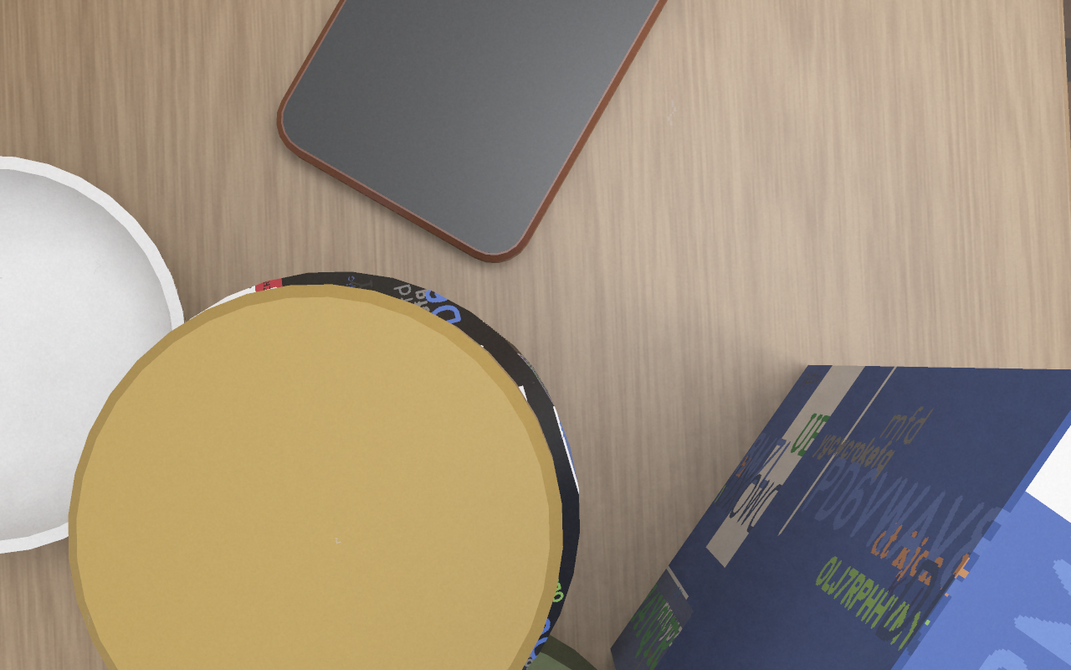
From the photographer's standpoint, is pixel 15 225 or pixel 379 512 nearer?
pixel 379 512

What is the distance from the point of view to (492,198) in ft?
1.019

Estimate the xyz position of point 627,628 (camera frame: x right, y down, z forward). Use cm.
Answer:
(2.3, 7.5, 31.2)

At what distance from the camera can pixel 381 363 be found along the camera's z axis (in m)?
0.182

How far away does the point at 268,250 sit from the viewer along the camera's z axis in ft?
1.045

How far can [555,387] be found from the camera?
318mm

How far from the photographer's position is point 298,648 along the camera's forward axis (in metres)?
0.181

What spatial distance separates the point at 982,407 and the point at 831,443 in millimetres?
66

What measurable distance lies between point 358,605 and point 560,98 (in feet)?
0.548

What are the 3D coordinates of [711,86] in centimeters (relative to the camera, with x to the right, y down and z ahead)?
(4.6, -6.5, 32.0)

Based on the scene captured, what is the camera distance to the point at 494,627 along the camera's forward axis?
18.1 centimetres

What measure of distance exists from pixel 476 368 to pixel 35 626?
19.4 cm

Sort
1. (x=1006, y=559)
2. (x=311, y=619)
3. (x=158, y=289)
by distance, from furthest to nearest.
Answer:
(x=158, y=289)
(x=311, y=619)
(x=1006, y=559)

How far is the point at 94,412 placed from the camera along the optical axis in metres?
0.314

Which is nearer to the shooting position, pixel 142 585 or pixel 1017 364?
pixel 142 585

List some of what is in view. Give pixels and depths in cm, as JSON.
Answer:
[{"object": "jar", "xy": [325, 490], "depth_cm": 18.2}]

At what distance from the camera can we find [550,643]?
307mm
